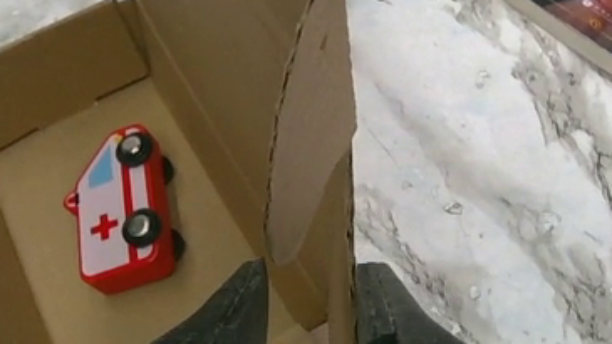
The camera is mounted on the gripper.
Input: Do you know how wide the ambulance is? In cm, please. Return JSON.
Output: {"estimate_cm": 3.8}
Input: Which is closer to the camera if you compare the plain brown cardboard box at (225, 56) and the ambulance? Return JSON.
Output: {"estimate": "plain brown cardboard box"}
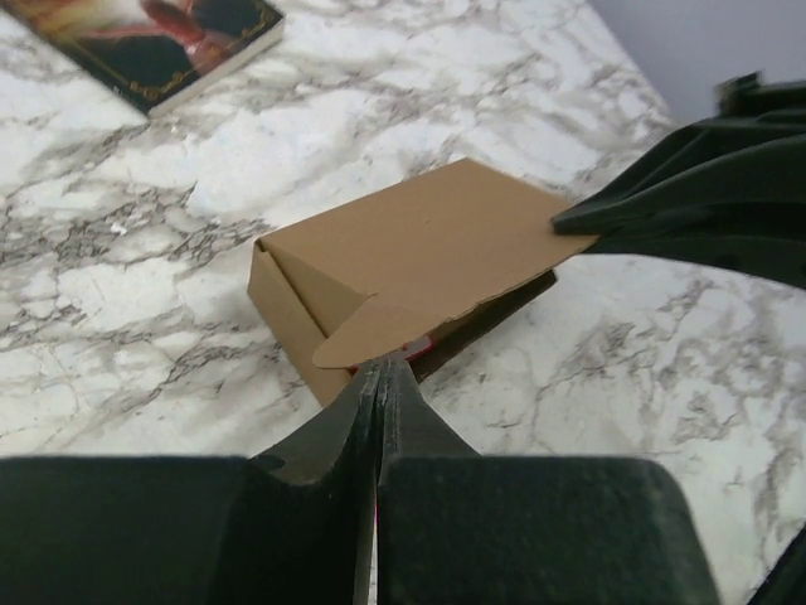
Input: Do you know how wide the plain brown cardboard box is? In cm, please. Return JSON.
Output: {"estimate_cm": 11.3}
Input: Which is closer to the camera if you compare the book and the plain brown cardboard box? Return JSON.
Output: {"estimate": "plain brown cardboard box"}
